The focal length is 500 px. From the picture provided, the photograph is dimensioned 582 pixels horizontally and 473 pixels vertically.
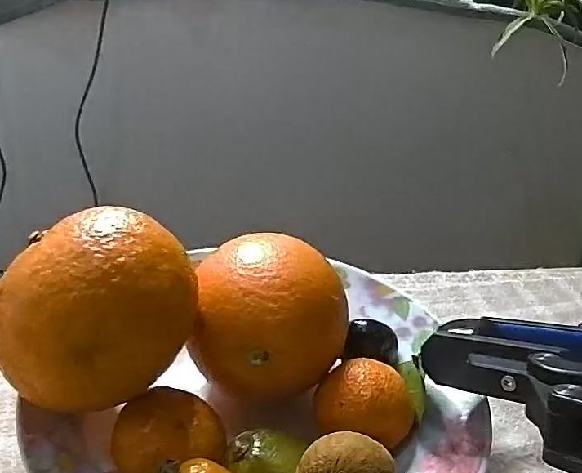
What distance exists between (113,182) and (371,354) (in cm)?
39.8

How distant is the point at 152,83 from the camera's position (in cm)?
47.7

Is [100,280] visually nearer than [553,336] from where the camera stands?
Yes

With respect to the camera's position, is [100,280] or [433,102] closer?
[100,280]

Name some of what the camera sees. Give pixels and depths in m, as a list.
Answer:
- plate (463, 465): 0.151 m

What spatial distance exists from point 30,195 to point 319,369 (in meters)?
0.422

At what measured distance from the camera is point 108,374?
13.6 cm

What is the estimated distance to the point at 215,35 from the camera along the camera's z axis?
0.477 meters

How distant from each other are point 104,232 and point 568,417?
0.433ft

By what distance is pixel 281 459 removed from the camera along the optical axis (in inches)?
5.62

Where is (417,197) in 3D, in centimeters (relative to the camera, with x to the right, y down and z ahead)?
(16.3, -5.5, 64.8)

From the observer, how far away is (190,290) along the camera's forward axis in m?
0.157

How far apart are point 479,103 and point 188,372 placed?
54.0 cm

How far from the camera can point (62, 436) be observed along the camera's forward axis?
0.496 feet

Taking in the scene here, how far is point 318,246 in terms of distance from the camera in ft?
2.098

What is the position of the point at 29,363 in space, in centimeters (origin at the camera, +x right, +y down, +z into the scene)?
(-7.7, 3.2, 13.0)

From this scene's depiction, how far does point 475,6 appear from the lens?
539 millimetres
